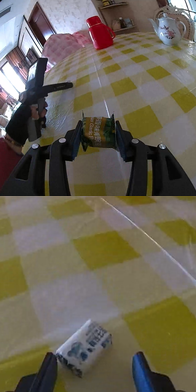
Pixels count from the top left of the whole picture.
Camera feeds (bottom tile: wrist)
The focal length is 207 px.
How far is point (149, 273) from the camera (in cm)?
18.6
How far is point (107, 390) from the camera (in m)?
0.119
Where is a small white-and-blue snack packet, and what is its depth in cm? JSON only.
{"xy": [85, 347], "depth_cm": 12.6}
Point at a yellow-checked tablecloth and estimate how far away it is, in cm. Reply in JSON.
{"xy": [103, 254], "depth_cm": 20.1}
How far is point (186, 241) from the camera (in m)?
0.224
